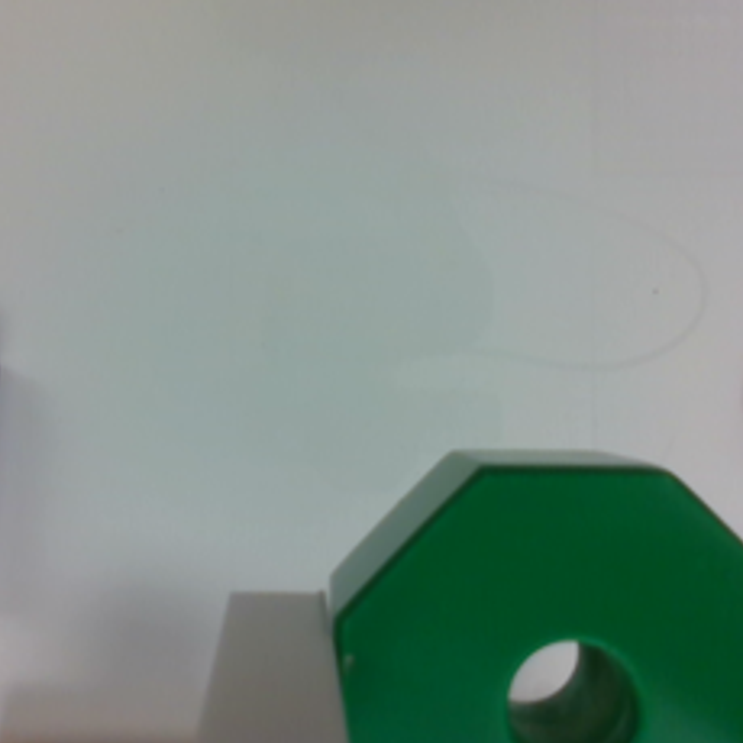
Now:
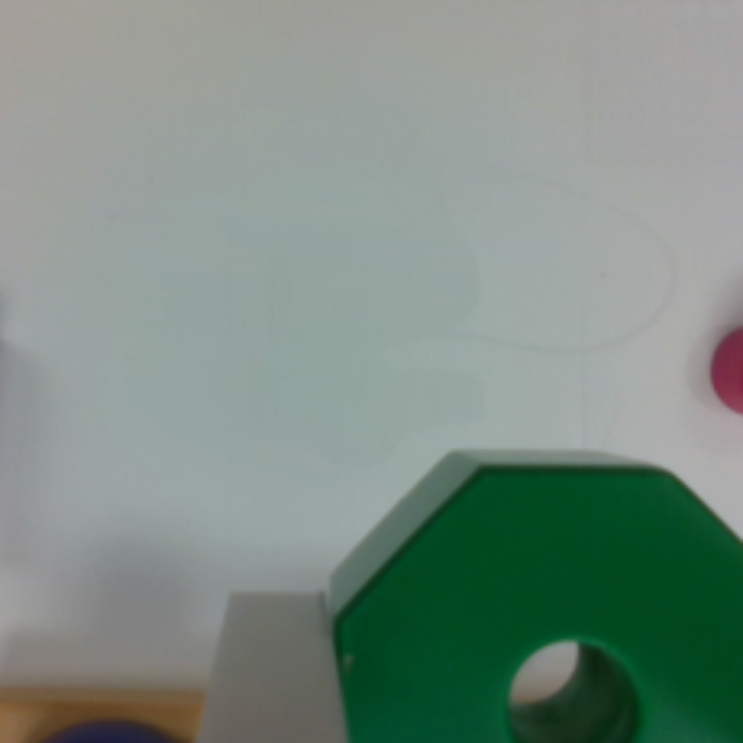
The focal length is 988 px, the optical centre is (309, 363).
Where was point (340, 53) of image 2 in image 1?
[367, 57]
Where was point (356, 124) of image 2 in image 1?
[385, 133]
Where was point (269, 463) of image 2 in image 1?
[291, 500]
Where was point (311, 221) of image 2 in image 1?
[336, 237]
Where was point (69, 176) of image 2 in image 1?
[75, 190]
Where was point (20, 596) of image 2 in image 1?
[21, 646]
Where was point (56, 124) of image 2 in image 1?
[61, 135]
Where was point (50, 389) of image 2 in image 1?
[53, 420]
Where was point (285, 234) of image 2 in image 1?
[308, 252]
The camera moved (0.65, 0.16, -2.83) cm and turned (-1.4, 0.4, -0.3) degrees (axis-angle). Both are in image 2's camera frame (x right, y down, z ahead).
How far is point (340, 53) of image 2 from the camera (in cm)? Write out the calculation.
In image 1: (367, 57)
Lens distortion: small
With the camera's turn undone = (367, 57) rotated by (1.4, -0.4, 0.3) degrees = (362, 31)
Disparity in x = 362 − 340 = 22 px
Pixels from centre = 362 − 309 = 53 px
Depth = (focal length × move right − pixels from centre × move ahead) ÷ disparity = (988 × 0.65 − 53 × (-2.83)) ÷ 22 = (642.2 − (-149.99)) ÷ 22 = 792.19 ÷ 22 = 36.0 cm
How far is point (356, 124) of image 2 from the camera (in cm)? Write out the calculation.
In image 1: (385, 133)
Lens distortion: small
With the camera's turn undone = (385, 133) rotated by (1.4, -0.4, 0.3) degrees = (380, 108)
Disparity in x = 380 − 356 = 24 px
Pixels from centre = 380 − 309 = 71 px
Depth = (focal length × move right − pixels from centre × move ahead) ÷ disparity = (988 × 0.65 − 71 × (-2.83)) ÷ 24 = (642.2 − (-200.93)) ÷ 24 = 843.13 ÷ 24 = 35.1 cm
